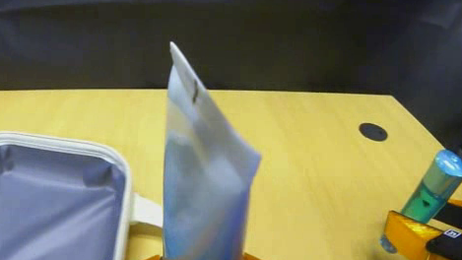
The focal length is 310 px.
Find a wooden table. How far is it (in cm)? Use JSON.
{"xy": [307, 161], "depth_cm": 42.3}
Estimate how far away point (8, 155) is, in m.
0.316
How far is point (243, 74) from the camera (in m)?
0.556
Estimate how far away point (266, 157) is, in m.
0.427
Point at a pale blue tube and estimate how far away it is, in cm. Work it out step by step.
Pixel: (204, 180)
Edges: (163, 180), (252, 185)
Size in pixels = sqrt((252 - 163)^2 + (185 - 180)^2) = 89 px
Real size ≈ 2.8 cm
Distance from the camera = focal length * real size / size in pixels = 310 * 2.8 / 89 = 9.8 cm
